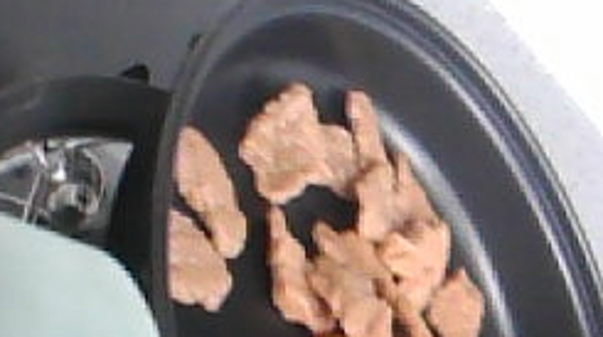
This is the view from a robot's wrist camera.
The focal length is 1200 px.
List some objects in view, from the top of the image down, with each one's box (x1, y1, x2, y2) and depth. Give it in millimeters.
1. brown meat piece: [239, 84, 335, 204]; 247 mm
2. brown meat piece: [347, 91, 389, 172]; 269 mm
3. brown meat piece: [320, 123, 359, 199]; 262 mm
4. brown meat piece: [175, 125, 249, 258]; 231 mm
5. brown meat piece: [266, 204, 335, 335]; 240 mm
6. brown meat piece: [167, 209, 231, 312]; 224 mm
7. brown meat piece: [377, 219, 450, 312]; 266 mm

